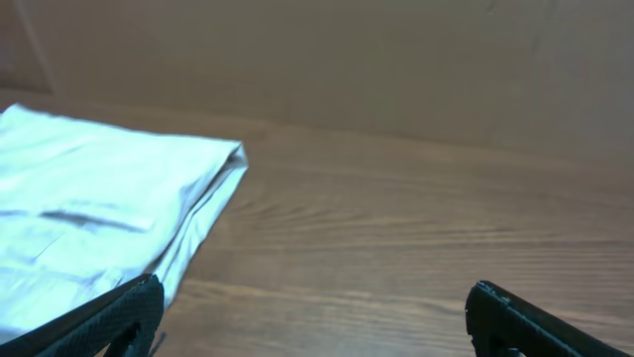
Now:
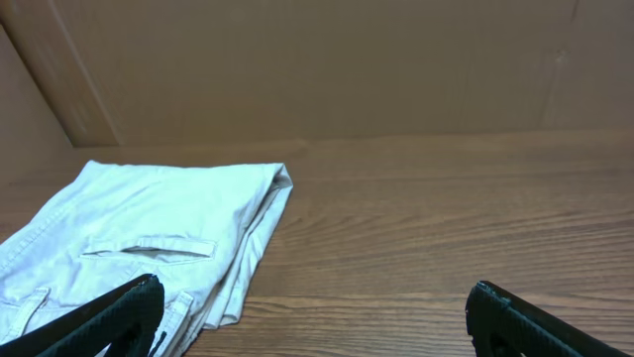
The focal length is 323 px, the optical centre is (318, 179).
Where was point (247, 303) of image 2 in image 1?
[182, 287]
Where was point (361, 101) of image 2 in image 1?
[328, 92]
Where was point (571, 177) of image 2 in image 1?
[508, 196]
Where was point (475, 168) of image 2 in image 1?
[426, 175]
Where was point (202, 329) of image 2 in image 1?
hidden
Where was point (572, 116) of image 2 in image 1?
[516, 140]
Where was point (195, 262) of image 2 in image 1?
[129, 236]
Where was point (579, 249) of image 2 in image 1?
[506, 264]
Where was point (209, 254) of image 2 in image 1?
[147, 229]
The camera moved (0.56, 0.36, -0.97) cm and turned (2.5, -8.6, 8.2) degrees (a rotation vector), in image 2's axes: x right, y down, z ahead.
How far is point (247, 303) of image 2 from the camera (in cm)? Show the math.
In image 1: (182, 287)
Lens distortion: small
With the camera's turn undone = (182, 287) rotated by (-2.5, 8.6, -8.2) degrees = (251, 312)
Shift in y = 312 - 303 = 9 px, too small to triangulate
Estimated depth ~ 29.7 cm
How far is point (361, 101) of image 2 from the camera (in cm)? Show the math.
In image 1: (328, 92)
Lens distortion: small
With the camera's turn undone = (328, 92) rotated by (-2.5, 8.6, -8.2) degrees = (365, 102)
Shift in x = 365 - 361 = 4 px, too small to triangulate
Estimated depth ~ 57.5 cm
